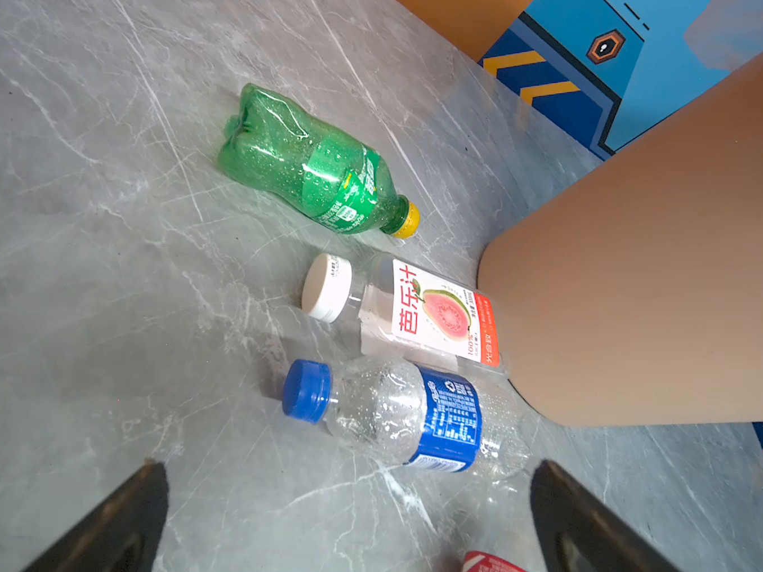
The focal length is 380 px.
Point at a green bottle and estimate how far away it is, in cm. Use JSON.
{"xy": [287, 153], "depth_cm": 23.3}
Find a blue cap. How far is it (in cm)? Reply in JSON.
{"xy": [306, 395], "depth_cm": 19.9}
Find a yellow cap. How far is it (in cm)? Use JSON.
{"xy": [411, 224], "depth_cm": 31.0}
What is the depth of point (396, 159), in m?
0.376
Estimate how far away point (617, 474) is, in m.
0.366
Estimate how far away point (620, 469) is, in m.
0.372
